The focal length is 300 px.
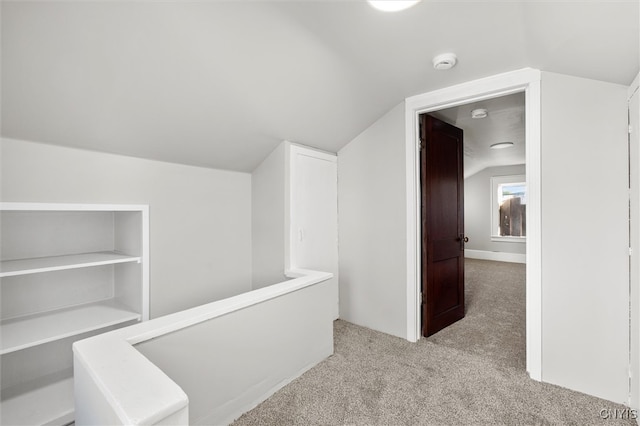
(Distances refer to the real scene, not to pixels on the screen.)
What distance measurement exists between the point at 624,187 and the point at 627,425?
4.40 ft

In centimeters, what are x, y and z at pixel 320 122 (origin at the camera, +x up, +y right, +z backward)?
(79, 0, -262)

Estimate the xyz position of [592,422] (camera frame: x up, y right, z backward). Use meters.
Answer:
(-1.17, 1.52, -1.68)

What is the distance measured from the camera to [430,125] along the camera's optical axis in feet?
9.32

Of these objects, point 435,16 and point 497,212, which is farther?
point 497,212

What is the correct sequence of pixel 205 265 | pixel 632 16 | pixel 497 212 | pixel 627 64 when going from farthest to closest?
1. pixel 497 212
2. pixel 205 265
3. pixel 627 64
4. pixel 632 16

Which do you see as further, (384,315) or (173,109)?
(384,315)

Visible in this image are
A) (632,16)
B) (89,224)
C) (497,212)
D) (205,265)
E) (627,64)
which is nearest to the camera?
(632,16)

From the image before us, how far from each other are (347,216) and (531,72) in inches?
74.2

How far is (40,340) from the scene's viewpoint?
154cm

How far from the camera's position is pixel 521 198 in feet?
21.9

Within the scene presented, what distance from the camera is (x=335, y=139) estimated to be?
296cm

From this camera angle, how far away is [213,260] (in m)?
2.63

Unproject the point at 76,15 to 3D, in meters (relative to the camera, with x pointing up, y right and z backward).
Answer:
(0.83, -1.02, -1.26)

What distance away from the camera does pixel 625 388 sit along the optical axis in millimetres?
1811

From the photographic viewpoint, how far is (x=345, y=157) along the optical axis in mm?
3152

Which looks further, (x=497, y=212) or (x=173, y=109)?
(x=497, y=212)

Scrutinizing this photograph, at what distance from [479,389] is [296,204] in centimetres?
192

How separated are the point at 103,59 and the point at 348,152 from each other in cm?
215

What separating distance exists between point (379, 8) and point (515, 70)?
130cm

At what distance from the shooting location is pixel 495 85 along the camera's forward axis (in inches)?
87.4

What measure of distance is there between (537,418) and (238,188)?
2.70 m

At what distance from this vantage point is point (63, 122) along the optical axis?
5.48 ft
